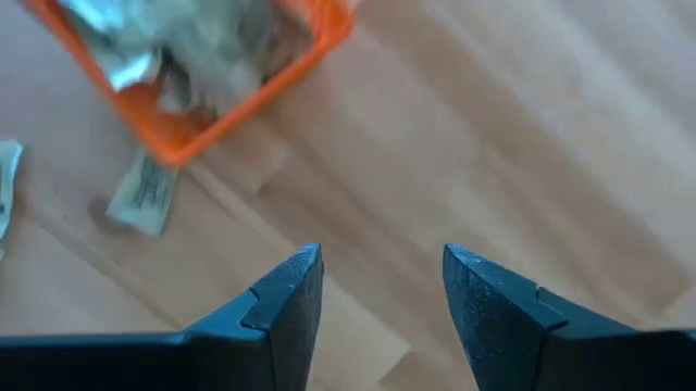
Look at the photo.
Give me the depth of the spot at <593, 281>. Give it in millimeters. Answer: 234
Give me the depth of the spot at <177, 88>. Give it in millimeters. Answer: 182
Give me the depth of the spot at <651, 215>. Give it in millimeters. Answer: 231
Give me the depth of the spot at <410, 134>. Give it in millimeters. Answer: 222
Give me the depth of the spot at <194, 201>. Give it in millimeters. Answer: 223
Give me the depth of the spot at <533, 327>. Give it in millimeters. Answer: 62
